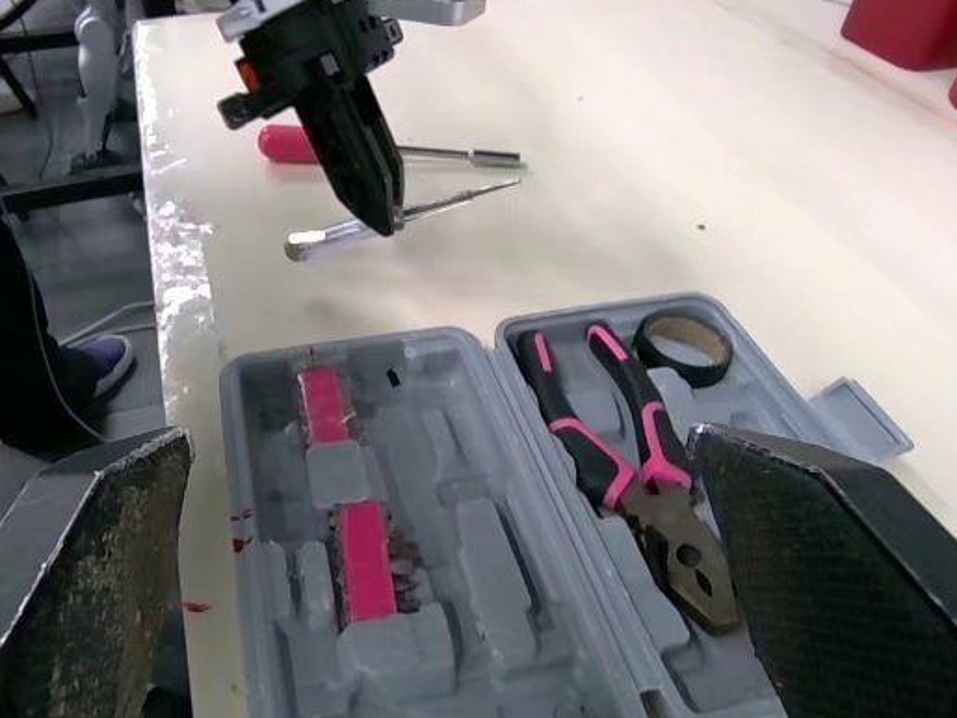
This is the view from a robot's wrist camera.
Q: is a 3 inches opening between the fingers wide enough for the black tape roll seen at 675,326?
[A] No
[B] Yes
A: [B]
Q: In the image, does the black tape roll seen at 675,326 appear up or down from the pliers seen at 651,497?
[A] up
[B] down
A: [A]
Q: right or left: to end up in the horizontal centre of the frame, which way does the black tape roll seen at 675,326 move?
[A] right
[B] left
A: [B]
